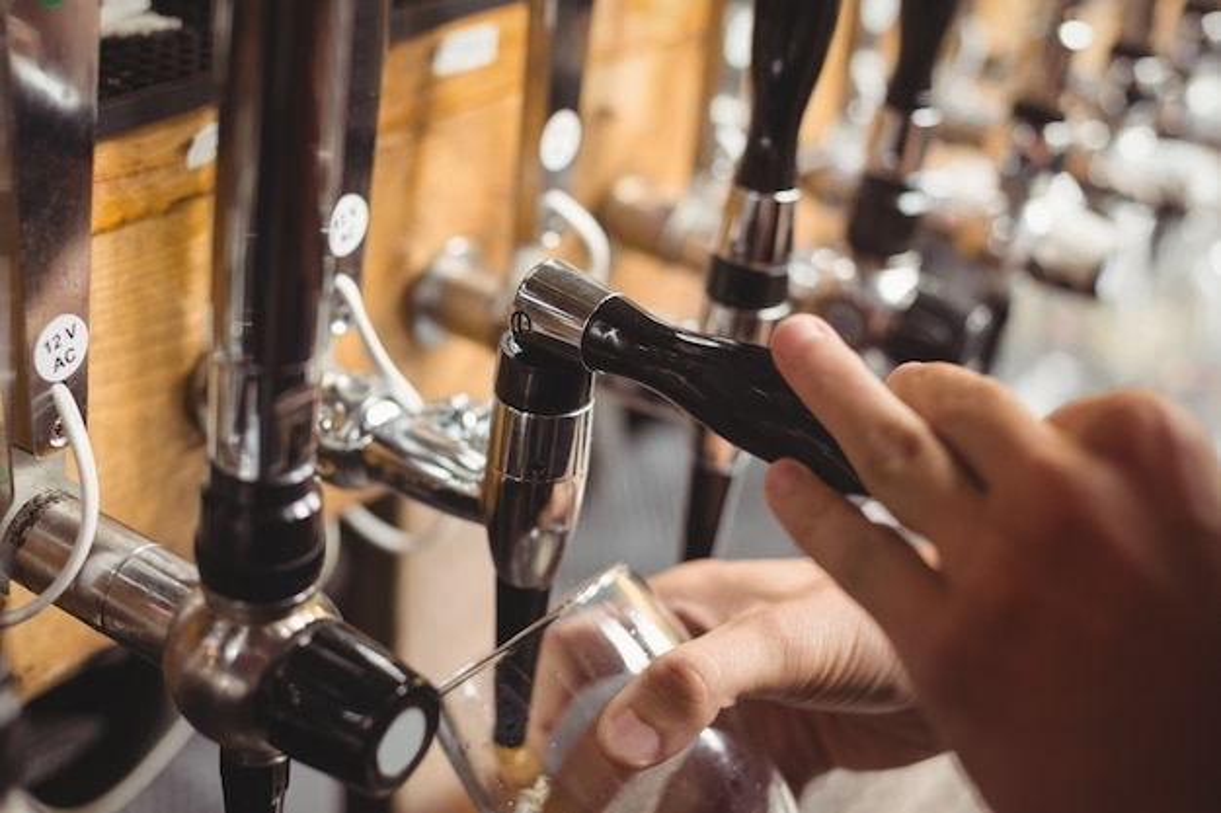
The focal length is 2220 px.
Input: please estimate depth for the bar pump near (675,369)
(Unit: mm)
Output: 582 millimetres.
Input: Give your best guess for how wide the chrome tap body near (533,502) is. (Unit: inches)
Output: 1.1 inches.
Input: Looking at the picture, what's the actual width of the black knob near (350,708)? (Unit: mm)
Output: 34 millimetres.
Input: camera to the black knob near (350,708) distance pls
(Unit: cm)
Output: 53.8 centimetres.
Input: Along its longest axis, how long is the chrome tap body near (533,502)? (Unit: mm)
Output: 112 millimetres.
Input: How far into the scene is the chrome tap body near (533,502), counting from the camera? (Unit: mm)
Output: 640 millimetres.
